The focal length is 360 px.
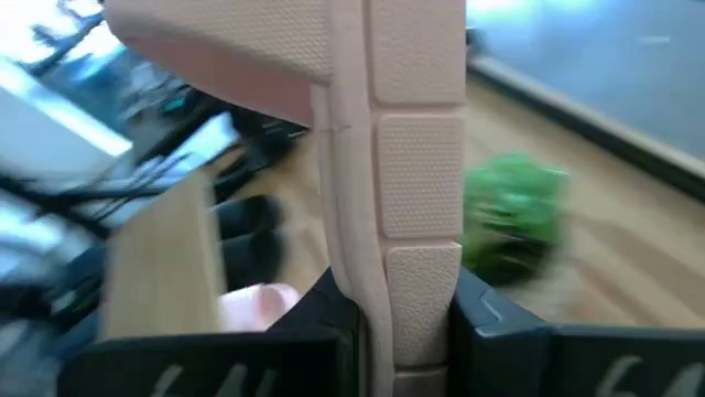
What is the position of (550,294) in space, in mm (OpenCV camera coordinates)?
(174, 87, 323)

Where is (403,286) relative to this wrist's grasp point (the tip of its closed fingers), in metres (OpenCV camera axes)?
(-0.002, -0.001, -0.038)

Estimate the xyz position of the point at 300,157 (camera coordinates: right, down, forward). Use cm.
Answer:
(-12.3, -8.7, 74.2)

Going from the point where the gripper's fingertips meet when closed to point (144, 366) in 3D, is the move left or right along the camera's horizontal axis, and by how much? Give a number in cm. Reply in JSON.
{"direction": "left", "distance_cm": 3.2}

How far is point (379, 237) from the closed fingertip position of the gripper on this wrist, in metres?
0.041

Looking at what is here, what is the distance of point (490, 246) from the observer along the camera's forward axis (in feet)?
0.963

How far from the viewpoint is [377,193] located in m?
0.069

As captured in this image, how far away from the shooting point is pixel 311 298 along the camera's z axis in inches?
2.78

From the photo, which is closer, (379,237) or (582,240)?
(379,237)

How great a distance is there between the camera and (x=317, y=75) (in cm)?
6.3

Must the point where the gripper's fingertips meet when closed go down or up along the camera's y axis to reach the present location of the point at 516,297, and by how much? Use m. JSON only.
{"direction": "down", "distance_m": 0.065}

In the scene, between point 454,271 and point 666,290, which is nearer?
point 454,271

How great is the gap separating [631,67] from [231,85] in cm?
61.3

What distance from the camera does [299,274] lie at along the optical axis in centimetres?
58.1

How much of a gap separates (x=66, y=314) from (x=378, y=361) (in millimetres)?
975

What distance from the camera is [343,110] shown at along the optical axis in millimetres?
65

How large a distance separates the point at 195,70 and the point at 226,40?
21mm

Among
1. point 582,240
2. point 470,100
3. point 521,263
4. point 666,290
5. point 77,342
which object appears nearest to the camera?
point 521,263

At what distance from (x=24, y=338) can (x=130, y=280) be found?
31.31 inches

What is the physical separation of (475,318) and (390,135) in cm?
3.6

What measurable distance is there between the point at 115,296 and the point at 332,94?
0.595 metres

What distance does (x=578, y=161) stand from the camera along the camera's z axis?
1.516ft

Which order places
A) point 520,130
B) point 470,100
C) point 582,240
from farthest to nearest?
point 470,100 > point 520,130 > point 582,240

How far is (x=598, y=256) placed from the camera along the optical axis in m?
0.394

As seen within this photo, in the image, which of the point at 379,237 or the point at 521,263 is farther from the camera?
the point at 521,263

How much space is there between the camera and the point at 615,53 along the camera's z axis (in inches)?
20.81

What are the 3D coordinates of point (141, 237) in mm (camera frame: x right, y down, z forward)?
(-350, 62, 568)
